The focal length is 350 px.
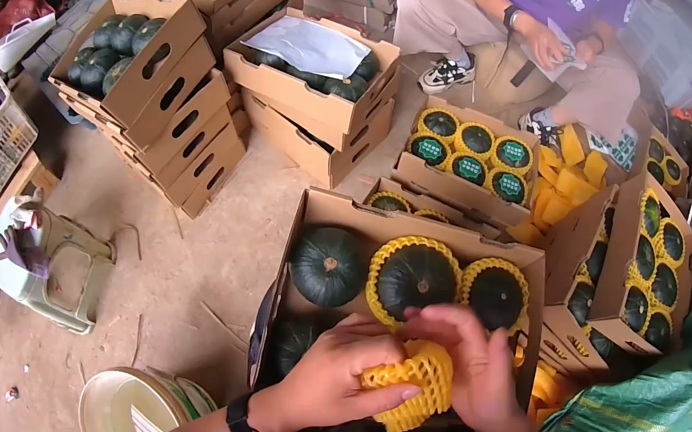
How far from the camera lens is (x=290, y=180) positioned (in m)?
0.918

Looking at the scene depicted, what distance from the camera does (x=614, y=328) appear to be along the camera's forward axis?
49.8 cm

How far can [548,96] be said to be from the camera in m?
1.047

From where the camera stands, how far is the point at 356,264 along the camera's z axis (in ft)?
1.388

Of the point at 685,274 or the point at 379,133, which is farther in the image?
the point at 379,133

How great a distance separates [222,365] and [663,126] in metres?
1.942

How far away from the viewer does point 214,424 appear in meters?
0.252

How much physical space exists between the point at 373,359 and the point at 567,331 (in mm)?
525

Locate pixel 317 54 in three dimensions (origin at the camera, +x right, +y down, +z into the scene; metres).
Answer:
(-0.069, -0.355, 0.710)

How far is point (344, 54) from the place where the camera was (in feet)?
2.394

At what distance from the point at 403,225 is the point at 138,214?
797mm

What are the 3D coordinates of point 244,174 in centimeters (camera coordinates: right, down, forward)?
(-28.9, -11.4, 95.6)

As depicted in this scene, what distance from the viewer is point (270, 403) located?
25.2 centimetres

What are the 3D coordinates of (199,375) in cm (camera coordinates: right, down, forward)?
(-35.5, 38.2, 71.2)

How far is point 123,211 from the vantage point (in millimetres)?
872

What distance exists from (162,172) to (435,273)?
0.610m

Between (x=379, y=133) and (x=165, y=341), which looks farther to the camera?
(x=379, y=133)

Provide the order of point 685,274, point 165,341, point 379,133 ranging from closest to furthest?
1. point 685,274
2. point 165,341
3. point 379,133

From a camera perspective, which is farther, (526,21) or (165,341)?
(165,341)

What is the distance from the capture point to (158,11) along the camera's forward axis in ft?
1.768

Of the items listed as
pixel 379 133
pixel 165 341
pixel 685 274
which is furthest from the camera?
pixel 379 133

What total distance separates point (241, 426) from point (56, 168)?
1185mm

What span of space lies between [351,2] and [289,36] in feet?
1.785
